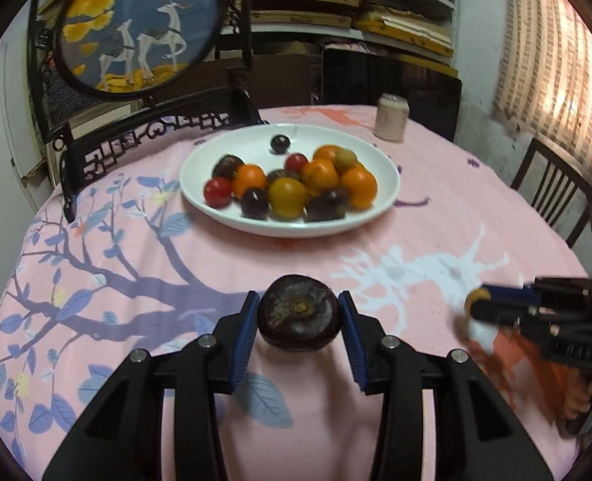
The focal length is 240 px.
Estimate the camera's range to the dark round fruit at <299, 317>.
10.6 cm
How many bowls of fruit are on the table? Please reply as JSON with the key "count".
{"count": 1}
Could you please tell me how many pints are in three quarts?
Six pints
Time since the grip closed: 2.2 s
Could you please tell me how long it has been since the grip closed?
It has been 2.2 seconds since the grip closed.
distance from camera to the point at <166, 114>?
32.5 cm
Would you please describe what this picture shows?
A black gripper holds a dark, round, fruit-like object above a table with a patterned pink cloth, with a white bowl of assorted fruit behind it and another black gripper holding a small yellowish object at the right.
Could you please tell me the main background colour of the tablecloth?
Pale pink
